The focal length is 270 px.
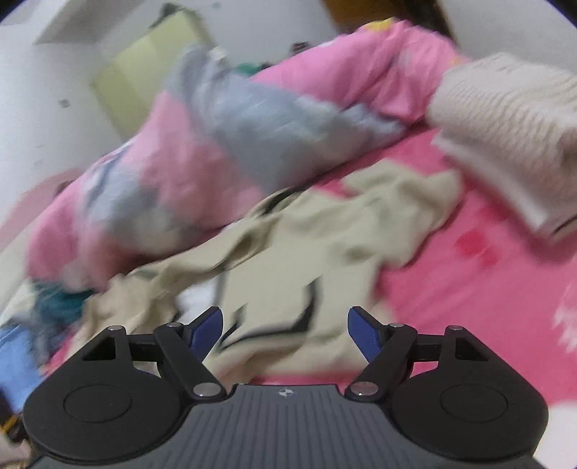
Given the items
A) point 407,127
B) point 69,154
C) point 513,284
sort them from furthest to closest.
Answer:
point 69,154 > point 407,127 > point 513,284

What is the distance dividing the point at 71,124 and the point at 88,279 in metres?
1.687

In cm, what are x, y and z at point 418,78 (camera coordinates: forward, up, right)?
(43.6, 35.8, 27.7)

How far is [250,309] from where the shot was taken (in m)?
0.339

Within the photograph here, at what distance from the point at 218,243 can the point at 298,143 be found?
0.236 meters

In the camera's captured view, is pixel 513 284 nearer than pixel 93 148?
Yes

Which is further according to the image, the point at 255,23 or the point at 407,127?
the point at 255,23

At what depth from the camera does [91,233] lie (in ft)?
1.528

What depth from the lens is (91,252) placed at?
0.484 m

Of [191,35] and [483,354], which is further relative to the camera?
[191,35]

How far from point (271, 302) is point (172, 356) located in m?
0.257

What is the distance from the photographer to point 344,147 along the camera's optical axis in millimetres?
487

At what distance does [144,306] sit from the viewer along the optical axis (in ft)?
1.493

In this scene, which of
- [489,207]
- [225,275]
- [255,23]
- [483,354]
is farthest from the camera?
[255,23]

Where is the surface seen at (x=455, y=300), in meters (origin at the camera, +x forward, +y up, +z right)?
(0.224, -0.050, 0.164)

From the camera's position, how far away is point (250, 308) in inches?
13.29

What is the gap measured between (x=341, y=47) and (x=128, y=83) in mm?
1994

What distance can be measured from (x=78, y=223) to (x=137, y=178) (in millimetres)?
191

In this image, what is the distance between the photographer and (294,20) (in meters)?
1.658

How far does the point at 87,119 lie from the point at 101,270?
6.096 ft

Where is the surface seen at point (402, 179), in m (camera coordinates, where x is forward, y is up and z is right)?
(0.306, 0.086, 0.144)

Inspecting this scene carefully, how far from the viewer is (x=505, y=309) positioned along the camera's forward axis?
0.605 ft

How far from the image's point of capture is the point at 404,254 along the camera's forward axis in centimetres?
28.1
